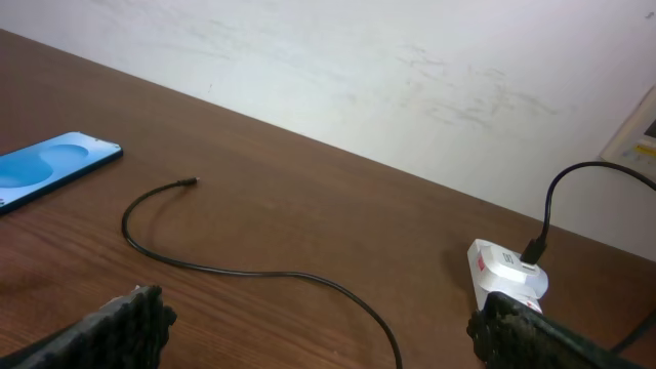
Would it be false to say the white adapter is to the right of the phone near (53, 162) from the camera's view?
A) no
B) yes
=> A)
If pixels are streamed from the bottom row upward, does the white adapter arrive after the phone?
A) yes
B) no
=> B)
If the phone and the white adapter swapped places, on which side of the white adapter would the phone then be in the image, right or left?
A) left
B) right
=> B)
If you cropped rows off the bottom of the photo one at a time, which of the white adapter or the phone would disappear first?
A) the white adapter
B) the phone
=> A)
